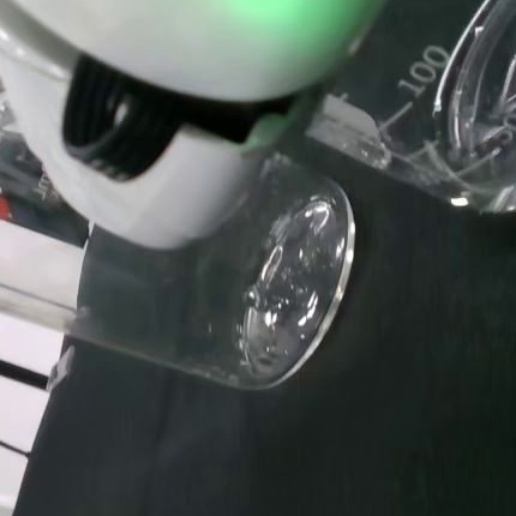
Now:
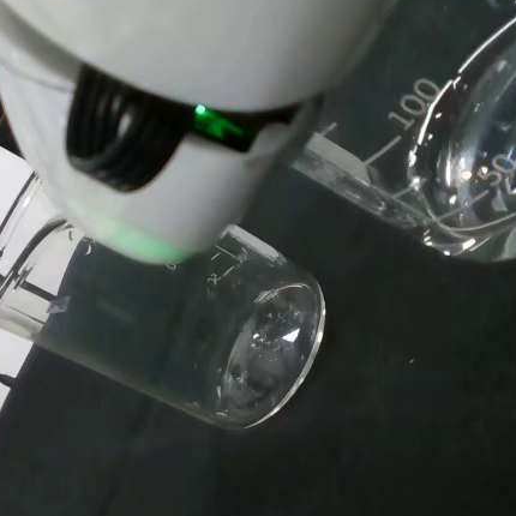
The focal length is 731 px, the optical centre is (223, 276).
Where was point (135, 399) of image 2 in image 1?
[154, 404]
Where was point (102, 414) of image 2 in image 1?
[122, 435]
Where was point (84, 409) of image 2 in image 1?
[104, 437]
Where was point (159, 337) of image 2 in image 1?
[148, 278]
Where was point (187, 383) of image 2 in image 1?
[198, 337]
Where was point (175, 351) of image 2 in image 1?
[173, 295]
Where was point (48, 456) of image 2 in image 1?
[73, 501]
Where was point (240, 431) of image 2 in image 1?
[276, 388]
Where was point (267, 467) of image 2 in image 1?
[316, 416]
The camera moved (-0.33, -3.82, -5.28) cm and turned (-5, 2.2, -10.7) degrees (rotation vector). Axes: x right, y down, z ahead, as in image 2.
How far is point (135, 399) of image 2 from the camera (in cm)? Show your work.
In image 1: (154, 404)
Lens distortion: small
Corrected for the turn = (154, 404) rotated by (5, -2.2, 10.7) degrees = (110, 322)
Parallax in y = 322 − 399 = -77 px
Pixels from centre = 322 − 276 = 46 px
Depth = (focal length × move down − pixels from centre × move ahead) ÷ parallax = (731 × (-3.82) − 46 × (-5.28)) ÷ (-77) = (-2792.42 − (-242.88)) ÷ (-77) = -2549.54 ÷ (-77) = 33.1 cm
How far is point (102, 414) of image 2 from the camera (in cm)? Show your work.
In image 1: (122, 435)
Lens distortion: small
Corrected for the turn = (122, 435) rotated by (5, -2.2, 10.7) degrees = (73, 347)
Parallax in y = 347 − 414 = -67 px
Pixels from centre = 347 − 276 = 71 px
Depth = (focal length × move down − pixels from centre × move ahead) ÷ parallax = (731 × (-3.82) − 71 × (-5.28)) ÷ (-67) = (-2792.42 − (-374.88)) ÷ (-67) = -2417.54 ÷ (-67) = 36.1 cm
